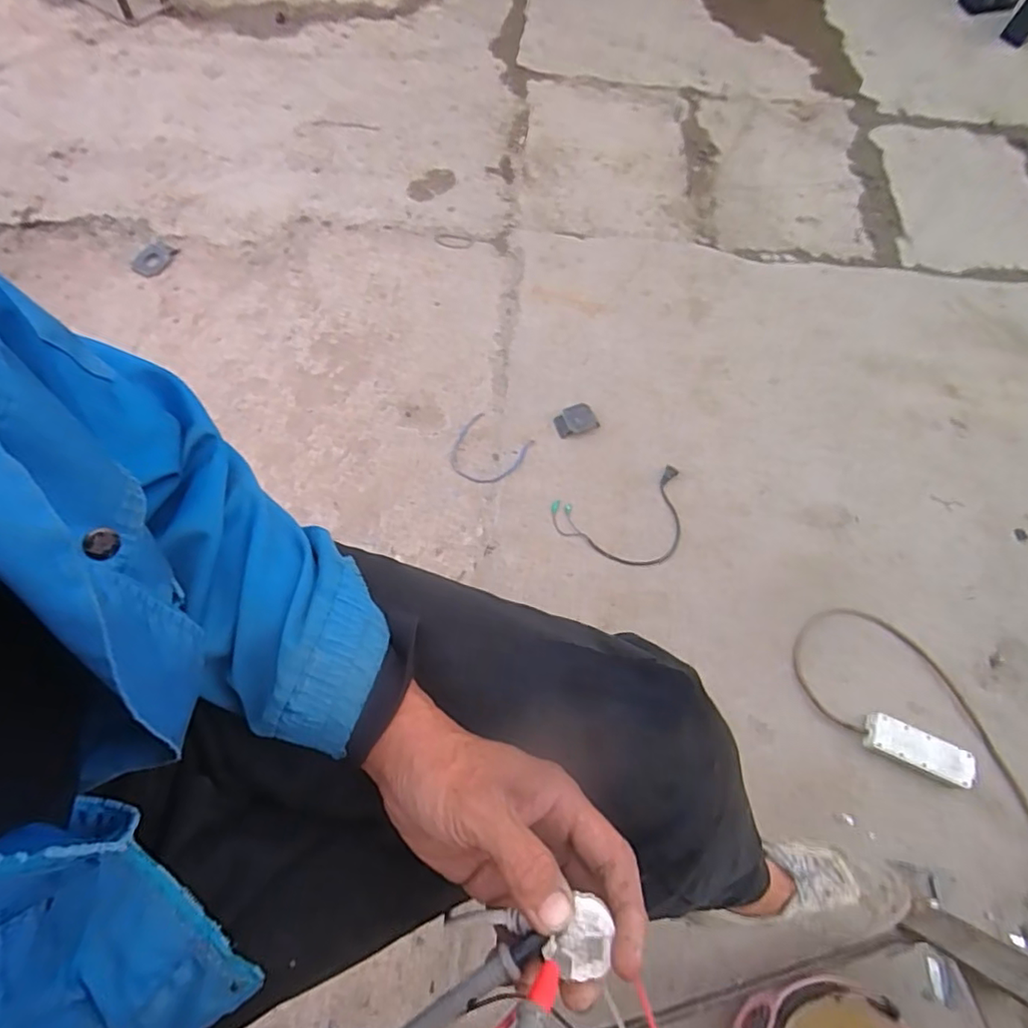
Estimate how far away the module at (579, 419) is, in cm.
117.8
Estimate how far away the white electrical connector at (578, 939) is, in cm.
26.9
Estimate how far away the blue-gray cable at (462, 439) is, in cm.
112.6
